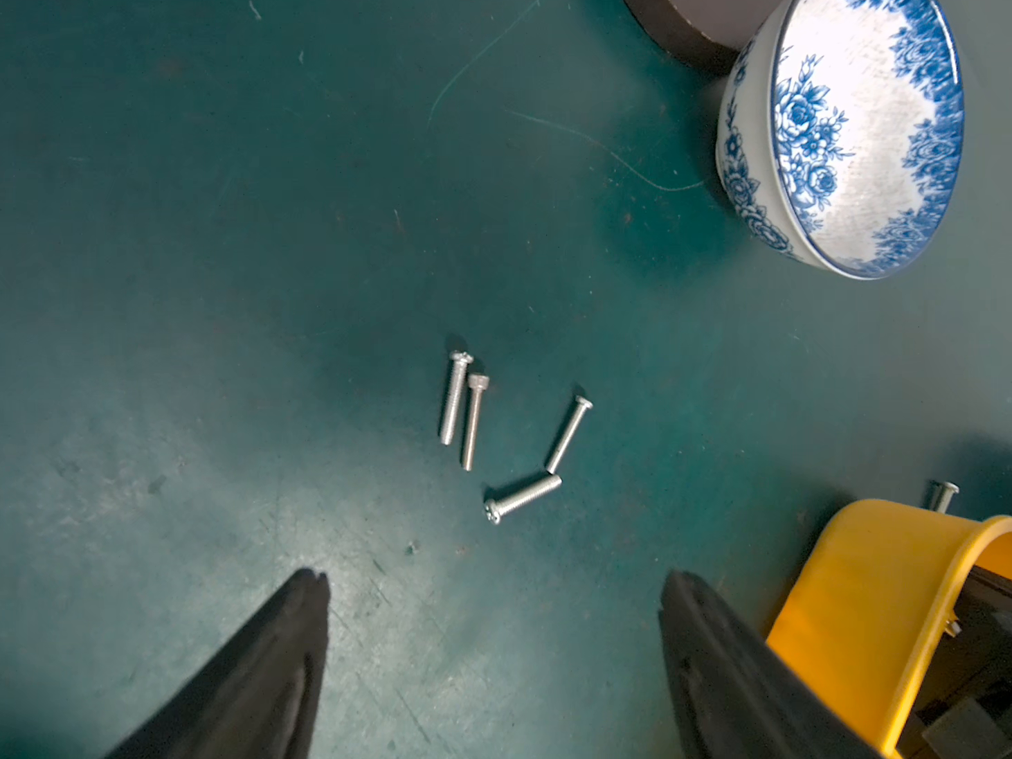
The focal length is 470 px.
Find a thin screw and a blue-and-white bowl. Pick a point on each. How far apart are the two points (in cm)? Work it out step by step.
Thin screw: at (496, 507), depth ~ 18.1 cm
Blue-and-white bowl: at (842, 109), depth ~ 22.2 cm
Difference across the image ~ 23.2 cm
Depth difference = 22.2 - 18.1 = 4.1 cm
Straight-line distance = sqrt(difference across the image**2 + depth difference**2) = sqrt(23.2**2 + 4.1**2) = 23.6 cm
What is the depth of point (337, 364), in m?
0.164
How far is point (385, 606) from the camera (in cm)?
17.1
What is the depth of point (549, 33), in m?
0.191
